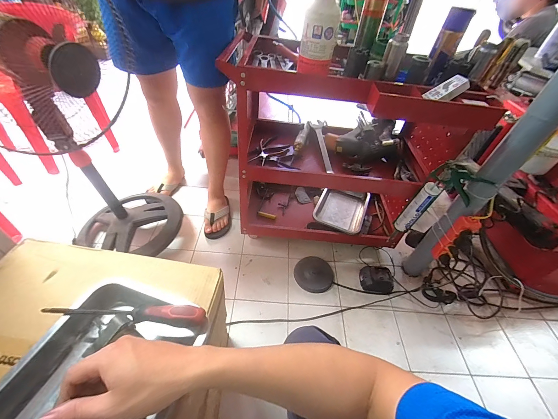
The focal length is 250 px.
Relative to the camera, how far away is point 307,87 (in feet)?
2.182

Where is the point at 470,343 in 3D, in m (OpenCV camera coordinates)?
(0.654, 0.456, 0.860)

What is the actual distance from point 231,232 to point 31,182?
99.0 centimetres

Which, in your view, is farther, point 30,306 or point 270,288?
point 270,288

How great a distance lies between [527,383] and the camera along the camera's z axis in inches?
30.51

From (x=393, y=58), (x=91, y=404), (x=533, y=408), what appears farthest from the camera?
(x=533, y=408)

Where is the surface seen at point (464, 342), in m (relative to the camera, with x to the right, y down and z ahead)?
(0.634, 0.454, 0.863)

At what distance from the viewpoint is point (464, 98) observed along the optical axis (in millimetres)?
587

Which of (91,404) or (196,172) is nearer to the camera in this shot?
(91,404)

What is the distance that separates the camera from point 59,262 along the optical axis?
473 mm

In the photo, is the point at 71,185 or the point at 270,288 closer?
the point at 270,288

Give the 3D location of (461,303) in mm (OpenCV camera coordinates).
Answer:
(671, 346, 927)

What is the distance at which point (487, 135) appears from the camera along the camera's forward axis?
113.9 cm

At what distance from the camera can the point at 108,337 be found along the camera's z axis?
1.120ft

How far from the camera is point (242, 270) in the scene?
1.009 metres

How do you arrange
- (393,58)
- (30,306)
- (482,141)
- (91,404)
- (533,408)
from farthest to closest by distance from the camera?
(482,141)
(533,408)
(393,58)
(30,306)
(91,404)

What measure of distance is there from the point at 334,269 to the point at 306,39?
2.663 feet

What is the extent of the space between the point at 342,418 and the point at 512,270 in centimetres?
120.3

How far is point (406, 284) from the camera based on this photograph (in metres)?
1.018

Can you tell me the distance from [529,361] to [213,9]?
145.6cm

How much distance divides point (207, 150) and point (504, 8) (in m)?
1.916

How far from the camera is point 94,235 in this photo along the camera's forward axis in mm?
1015

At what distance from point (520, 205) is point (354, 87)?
2.392ft
